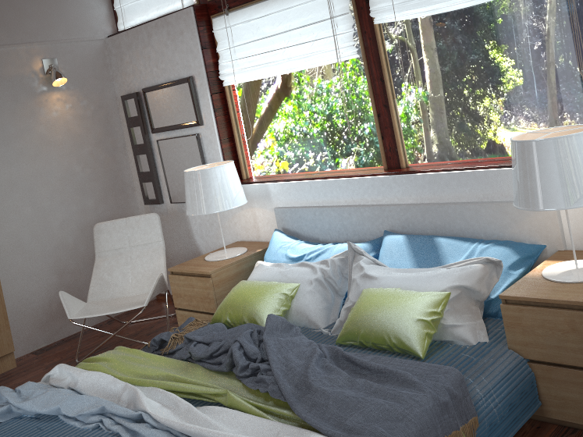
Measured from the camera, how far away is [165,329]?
4957 millimetres

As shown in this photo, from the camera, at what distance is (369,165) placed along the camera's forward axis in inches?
160

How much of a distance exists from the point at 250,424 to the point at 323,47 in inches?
89.8

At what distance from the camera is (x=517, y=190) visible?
2811 mm

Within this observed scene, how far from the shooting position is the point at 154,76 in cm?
507

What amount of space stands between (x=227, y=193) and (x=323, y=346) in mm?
1632

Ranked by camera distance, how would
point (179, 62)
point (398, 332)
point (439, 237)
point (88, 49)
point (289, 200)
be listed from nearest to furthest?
point (398, 332) → point (439, 237) → point (289, 200) → point (179, 62) → point (88, 49)

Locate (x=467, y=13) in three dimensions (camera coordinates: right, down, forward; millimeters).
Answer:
(899, -1035, 3356)

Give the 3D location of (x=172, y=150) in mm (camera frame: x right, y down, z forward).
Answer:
(-896, -505, 5088)

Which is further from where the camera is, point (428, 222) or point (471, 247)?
point (428, 222)

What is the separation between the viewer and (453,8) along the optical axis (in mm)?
3367

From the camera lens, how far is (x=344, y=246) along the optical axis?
3896 millimetres

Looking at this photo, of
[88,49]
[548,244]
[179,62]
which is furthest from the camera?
[88,49]

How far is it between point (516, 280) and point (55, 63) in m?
3.74

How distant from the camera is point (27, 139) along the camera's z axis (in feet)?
16.4

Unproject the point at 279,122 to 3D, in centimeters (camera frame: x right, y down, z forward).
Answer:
(-8, -64, 449)

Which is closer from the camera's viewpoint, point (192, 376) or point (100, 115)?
point (192, 376)

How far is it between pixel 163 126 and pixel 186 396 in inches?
105

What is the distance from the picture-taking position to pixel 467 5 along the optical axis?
3.31 metres

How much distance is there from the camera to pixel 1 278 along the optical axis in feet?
16.1

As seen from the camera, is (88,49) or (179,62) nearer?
(179,62)

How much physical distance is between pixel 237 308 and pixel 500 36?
1.92m

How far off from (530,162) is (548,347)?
71 cm
